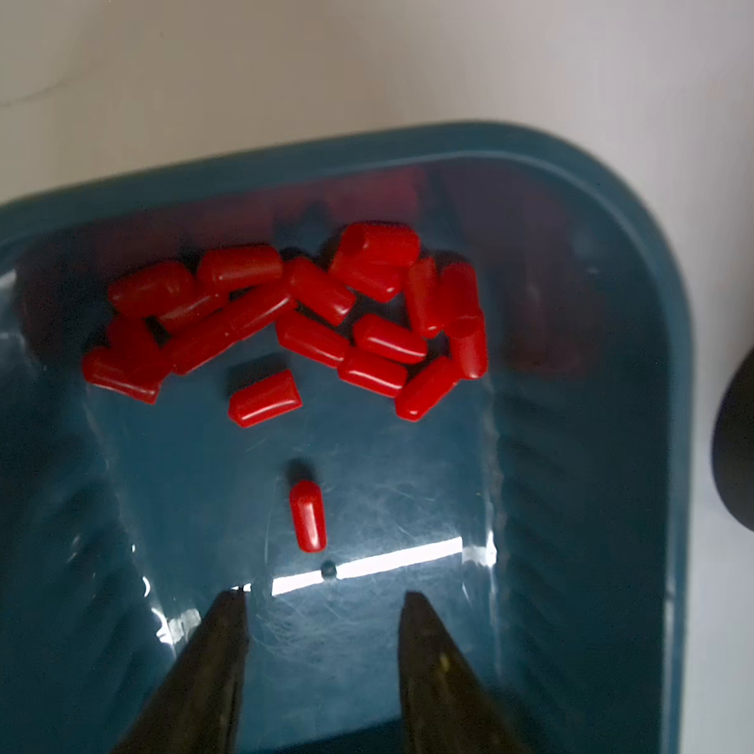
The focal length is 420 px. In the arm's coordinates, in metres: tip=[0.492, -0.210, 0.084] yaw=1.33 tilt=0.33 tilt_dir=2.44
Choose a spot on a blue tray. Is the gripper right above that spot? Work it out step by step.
Blue tray: pixel (62, 511)
Going straight down, the gripper lands at: (300, 500)
Error right in the image ≈ -0.072 m
Error up in the image ≈ 0.008 m (as if seen from straight overhead; perspective puts the point's pixel below the landing spot)
Image right, in the arm's axes = (cos(yaw), sin(yaw)) = (cos(1.33), sin(1.33)) = (0.238, 0.971)
Image up, in the arm's axes = (-sin(yaw), cos(yaw)) = (-0.971, 0.238)
Move = error right × image right + error up × image up = -0.072 × (0.238, 0.971) + 0.008 × (-0.971, 0.238) = (-0.025, -0.068) m
Target = tip + move = (0.492, -0.210) + (-0.025, -0.068) = (0.467, -0.278) m
Distance to move = √((-0.025)² + (-0.068)²) = 0.072 m
Lined up (within 0.02 m)? 0.072 ≥ 0.02, so no
